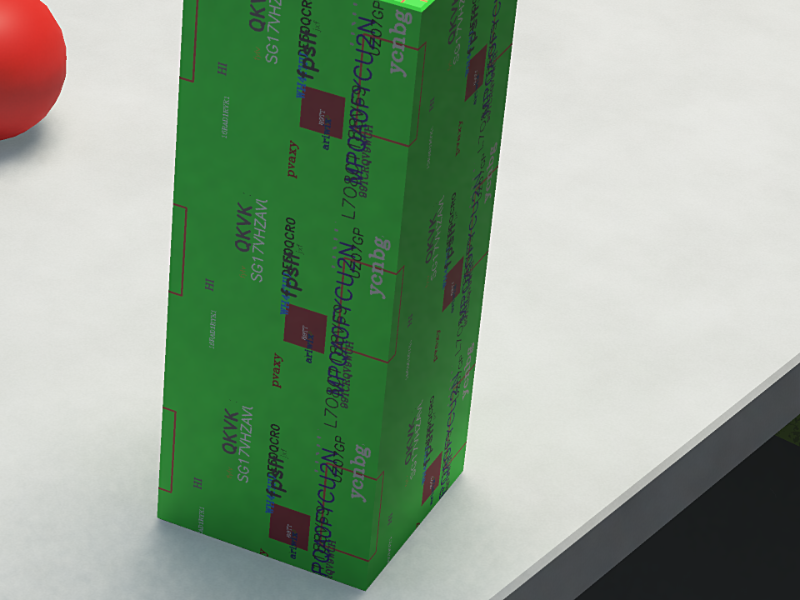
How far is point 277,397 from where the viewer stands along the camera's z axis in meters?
0.932

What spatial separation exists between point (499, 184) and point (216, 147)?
0.292 meters

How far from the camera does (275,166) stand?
892 millimetres

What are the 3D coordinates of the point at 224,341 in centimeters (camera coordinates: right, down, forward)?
(-5.3, 1.2, 93.1)

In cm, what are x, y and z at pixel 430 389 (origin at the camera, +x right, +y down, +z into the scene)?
(0.9, 2.8, 95.4)

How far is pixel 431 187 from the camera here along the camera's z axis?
2.945 feet

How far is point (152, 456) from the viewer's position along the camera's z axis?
3.300 feet

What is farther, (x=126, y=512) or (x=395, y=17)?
(x=126, y=512)

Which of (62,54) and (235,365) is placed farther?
(62,54)

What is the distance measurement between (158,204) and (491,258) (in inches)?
4.93

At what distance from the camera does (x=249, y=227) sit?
90.7 cm

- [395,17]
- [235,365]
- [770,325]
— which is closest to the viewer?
[395,17]

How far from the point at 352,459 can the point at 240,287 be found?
0.206 ft

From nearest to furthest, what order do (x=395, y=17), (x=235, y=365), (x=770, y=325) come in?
1. (x=395, y=17)
2. (x=235, y=365)
3. (x=770, y=325)

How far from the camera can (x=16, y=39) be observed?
3.731 feet

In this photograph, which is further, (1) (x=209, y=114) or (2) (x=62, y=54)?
(2) (x=62, y=54)

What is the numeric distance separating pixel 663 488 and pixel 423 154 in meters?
0.200

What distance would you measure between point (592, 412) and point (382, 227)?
0.187 m

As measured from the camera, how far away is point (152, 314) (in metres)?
1.078

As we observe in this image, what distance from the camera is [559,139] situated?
3.969ft

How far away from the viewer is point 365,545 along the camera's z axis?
0.945m

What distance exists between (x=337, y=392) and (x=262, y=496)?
0.052 m

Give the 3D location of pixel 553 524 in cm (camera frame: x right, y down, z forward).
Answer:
(5.0, 7.2, 99.2)
